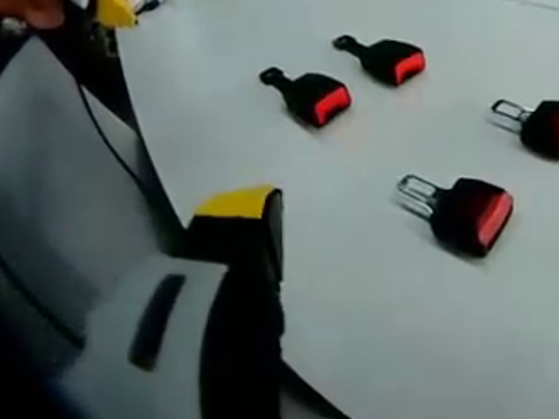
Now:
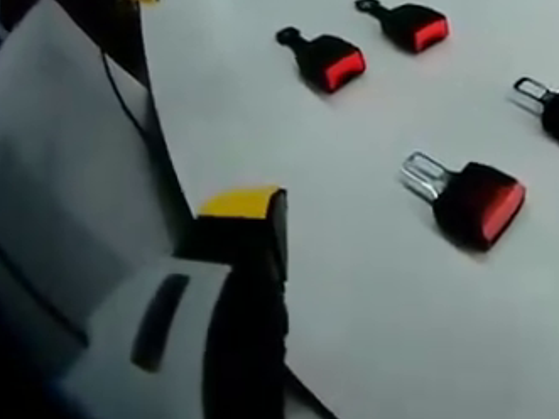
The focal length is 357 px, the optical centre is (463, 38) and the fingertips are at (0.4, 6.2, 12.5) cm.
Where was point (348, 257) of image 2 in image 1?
[353, 274]
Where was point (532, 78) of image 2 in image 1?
[508, 100]
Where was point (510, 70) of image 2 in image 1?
[487, 94]
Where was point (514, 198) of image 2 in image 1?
[503, 207]
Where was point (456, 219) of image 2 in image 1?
[452, 230]
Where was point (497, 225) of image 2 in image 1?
[491, 232]
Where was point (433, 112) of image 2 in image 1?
[418, 138]
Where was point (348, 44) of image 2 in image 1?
[333, 81]
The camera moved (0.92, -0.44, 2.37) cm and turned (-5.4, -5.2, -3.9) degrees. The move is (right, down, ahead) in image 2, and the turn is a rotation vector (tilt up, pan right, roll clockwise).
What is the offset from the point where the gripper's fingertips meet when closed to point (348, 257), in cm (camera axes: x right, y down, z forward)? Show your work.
In image 1: (353, 274)
Lens distortion: too large to triangulate
Depth by eye: about 19.0 cm
Right of the camera: about -7.4 cm
Down from the camera: about 14.2 cm
Offset = (right, down, depth) - fingertips = (-7.4, 14.2, 19.0) - (0.4, 6.2, 12.5) = (-7.8, 8.0, 6.5) cm
Between the fingers? no
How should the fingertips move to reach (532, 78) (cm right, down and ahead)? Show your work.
In image 1: (508, 100)
Lens distortion: small
Corrected for the turn = (508, 100) rotated by (5.4, 5.2, 3.9) degrees = (537, 70)
Disparity in y = 70 - 78 = -8 px, too small to triangulate
Depth by eye: about 34.0 cm
Right of the camera: about 6.7 cm
Down from the camera: about 3.9 cm
Offset = (right, down, depth) - fingertips = (6.7, 3.9, 34.0) - (0.4, 6.2, 12.5) = (6.3, -2.3, 21.5) cm
Between the fingers? no
